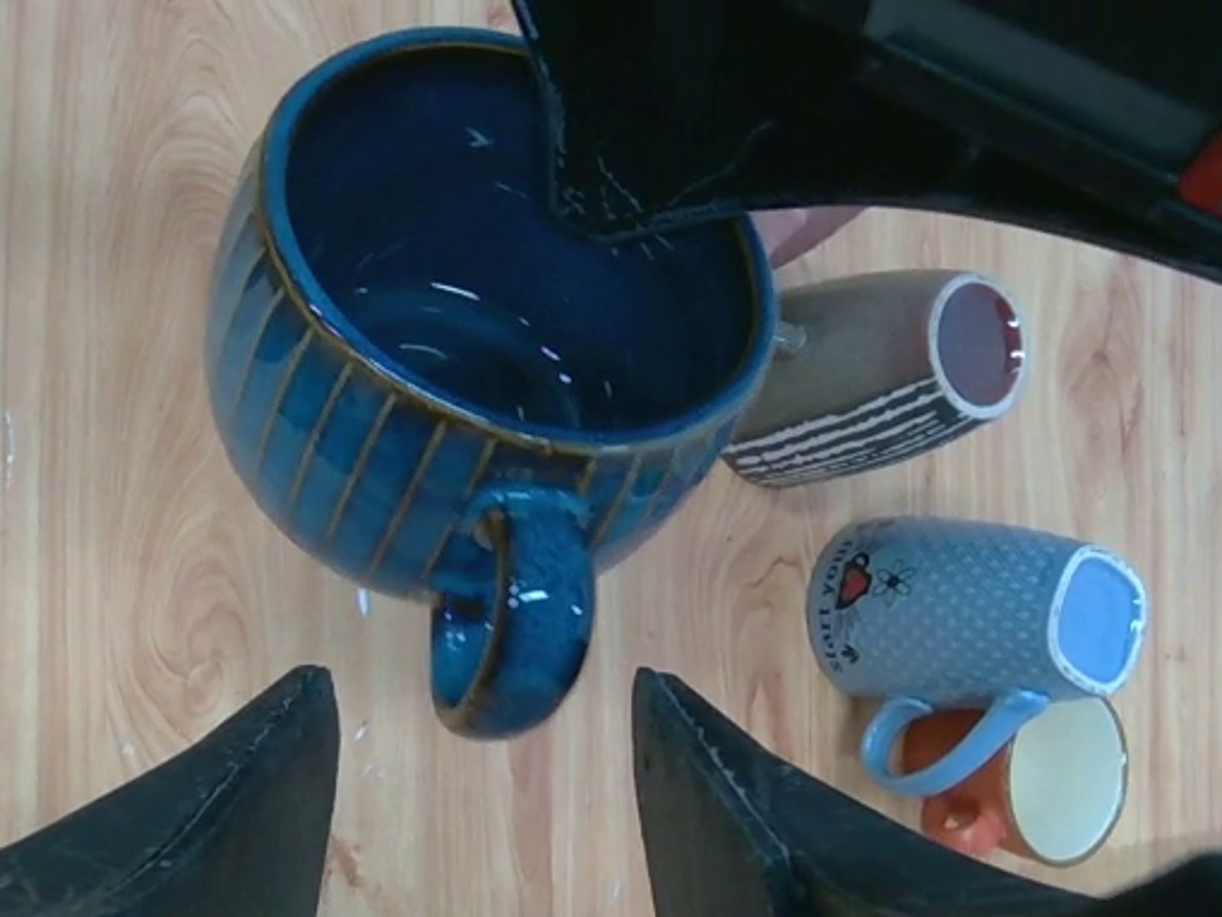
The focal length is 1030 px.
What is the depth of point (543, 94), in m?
0.155
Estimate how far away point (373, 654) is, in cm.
30.0
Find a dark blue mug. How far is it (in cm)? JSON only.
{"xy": [486, 373], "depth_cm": 17.8}
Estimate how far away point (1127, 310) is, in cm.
45.5
